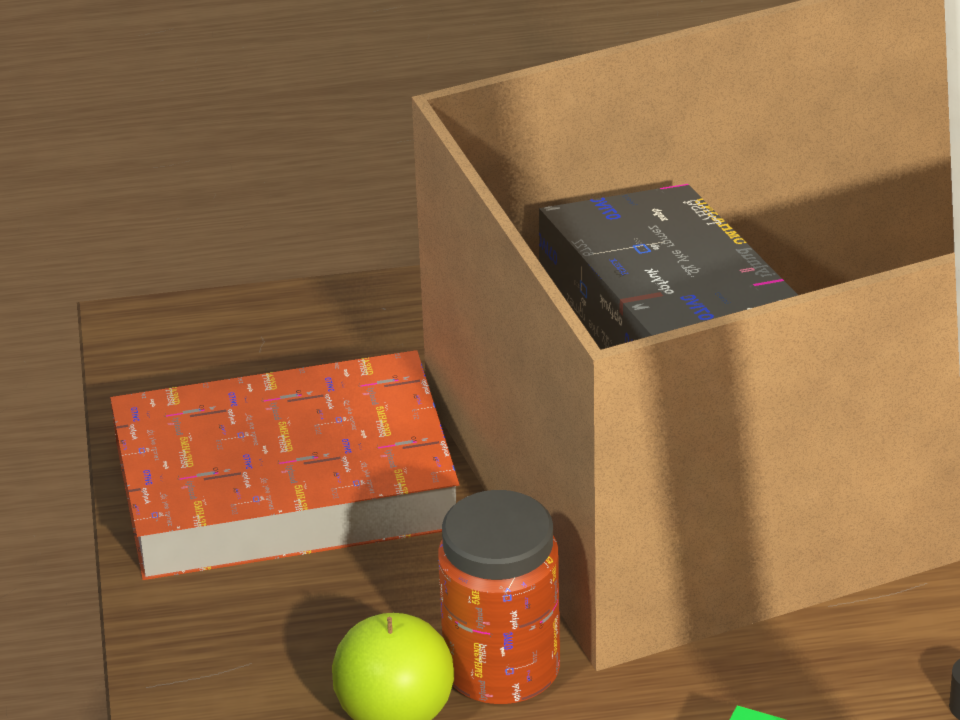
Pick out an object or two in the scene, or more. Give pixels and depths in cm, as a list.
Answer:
- book [283,464]: 189.4 cm

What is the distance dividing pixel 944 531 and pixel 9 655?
3.594ft

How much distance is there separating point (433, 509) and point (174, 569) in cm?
15.2

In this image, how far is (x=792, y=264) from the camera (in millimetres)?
2035

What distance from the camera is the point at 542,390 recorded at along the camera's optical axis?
176.2 cm

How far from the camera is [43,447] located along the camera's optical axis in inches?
114.93

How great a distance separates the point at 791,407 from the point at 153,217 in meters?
1.53

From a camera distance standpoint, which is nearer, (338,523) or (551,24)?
(338,523)

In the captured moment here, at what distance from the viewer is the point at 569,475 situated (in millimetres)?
1756

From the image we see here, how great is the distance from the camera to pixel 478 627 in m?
1.74

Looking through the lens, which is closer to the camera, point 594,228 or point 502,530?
point 502,530

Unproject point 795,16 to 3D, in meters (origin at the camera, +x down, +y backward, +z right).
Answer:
(-0.201, -1.918, 0.185)

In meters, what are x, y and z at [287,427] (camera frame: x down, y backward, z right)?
(0.040, -1.920, -0.113)

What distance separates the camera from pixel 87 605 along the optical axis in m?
2.76

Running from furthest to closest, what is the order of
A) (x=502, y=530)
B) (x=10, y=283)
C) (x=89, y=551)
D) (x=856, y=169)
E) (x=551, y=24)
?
(x=551, y=24) > (x=10, y=283) > (x=89, y=551) > (x=856, y=169) > (x=502, y=530)

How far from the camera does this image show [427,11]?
345.8 cm

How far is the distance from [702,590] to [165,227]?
146.2cm

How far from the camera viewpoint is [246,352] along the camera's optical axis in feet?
6.66
